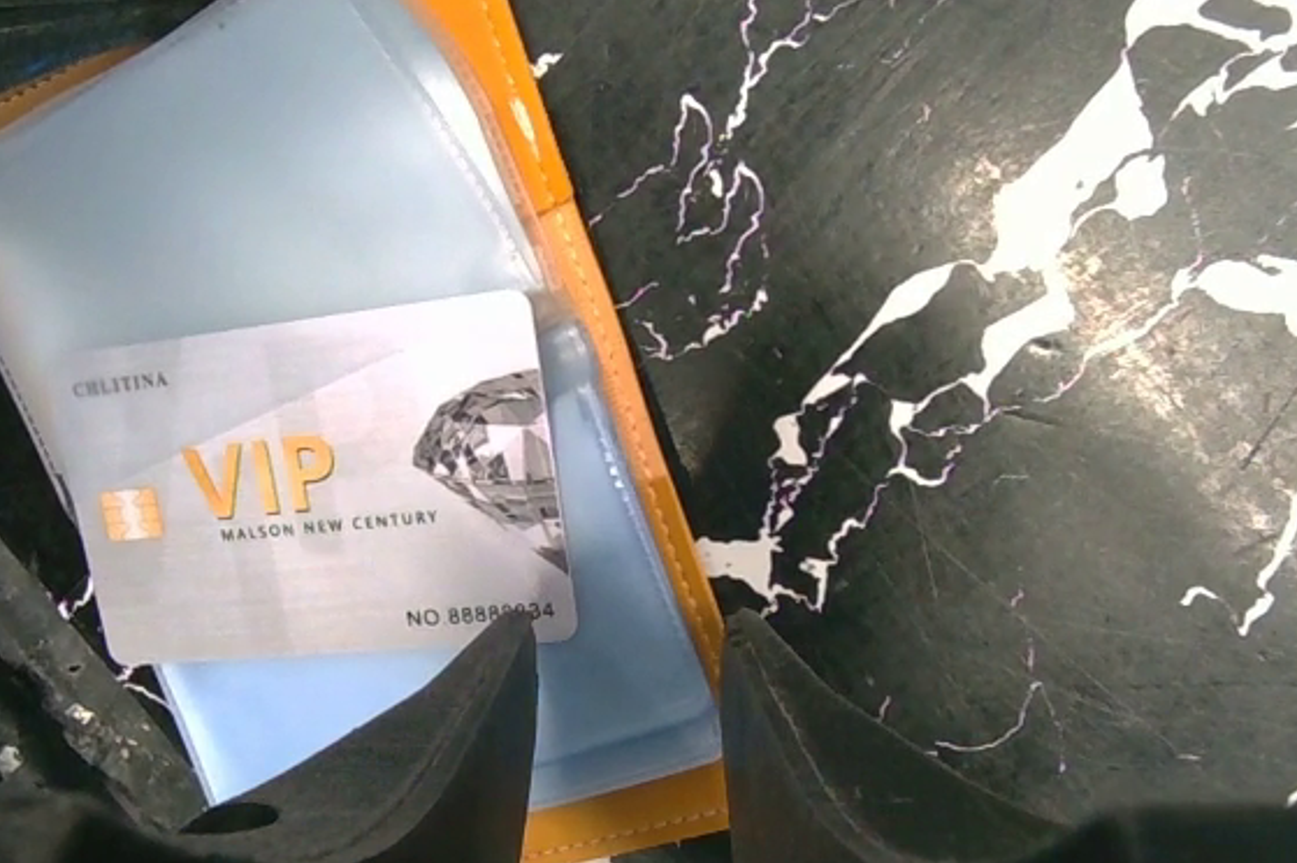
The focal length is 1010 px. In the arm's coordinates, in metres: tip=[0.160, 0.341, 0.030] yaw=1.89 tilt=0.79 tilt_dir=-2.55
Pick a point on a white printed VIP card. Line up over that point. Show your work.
White printed VIP card: pixel (312, 458)
Where the gripper would land: (640, 616)
Offset right in the image ≈ -0.051 m
Offset up in the image ≈ 0.025 m
Image right, in the arm's axes = (cos(yaw), sin(yaw)) = (cos(1.89), sin(1.89)) = (-0.314, 0.949)
Image up, in the arm's axes = (-sin(yaw), cos(yaw)) = (-0.949, -0.314)
Move = offset right · image right + offset up · image up = -0.051 · (-0.314, 0.949) + 0.025 · (-0.949, -0.314) = (-0.008, -0.056) m
New position = tip + move = (0.160, 0.341) + (-0.008, -0.056) = (0.152, 0.285) m
Length of the move = √((-0.008)² + (-0.056)²) = 0.057 m
Already lined up (within 0.02 m)? 0.057 ≥ 0.02, so no
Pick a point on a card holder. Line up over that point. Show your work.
Card holder: pixel (256, 184)
Where the gripper would land: (640, 616)
Offset right in the image ≈ -0.055 m
Offset up in the image ≈ 0.067 m
Image right, in the arm's axes = (cos(yaw), sin(yaw)) = (cos(1.89), sin(1.89)) = (-0.314, 0.949)
Image up, in the arm's axes = (-sin(yaw), cos(yaw)) = (-0.949, -0.314)
Move = offset right · image right + offset up · image up = -0.055 · (-0.314, 0.949) + 0.067 · (-0.949, -0.314) = (-0.046, -0.073) m
New position = tip + move = (0.160, 0.341) + (-0.046, -0.073) = (0.114, 0.268) m
Length of the move = √((-0.046)² + (-0.073)²) = 0.086 m
Already lined up (within 0.02 m)? 0.086 ≥ 0.02, so no
